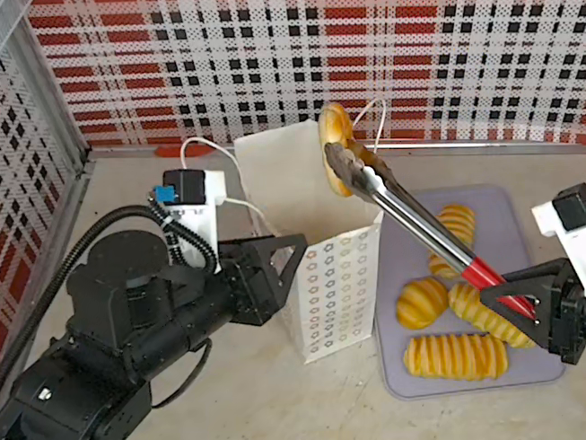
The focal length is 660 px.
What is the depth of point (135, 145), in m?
1.27
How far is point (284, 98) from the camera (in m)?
1.22
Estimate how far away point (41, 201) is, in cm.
116.1
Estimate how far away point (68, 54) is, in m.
1.10
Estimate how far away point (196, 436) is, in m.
0.90
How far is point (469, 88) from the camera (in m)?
1.21
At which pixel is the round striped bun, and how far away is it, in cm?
(421, 300), 97.5 cm
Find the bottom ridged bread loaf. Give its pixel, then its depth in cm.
(432, 356), 91.9 cm
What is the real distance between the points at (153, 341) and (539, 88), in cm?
89.6
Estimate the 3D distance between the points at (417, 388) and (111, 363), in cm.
53.0
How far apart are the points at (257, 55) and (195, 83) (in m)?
0.13
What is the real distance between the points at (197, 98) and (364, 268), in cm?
54.9
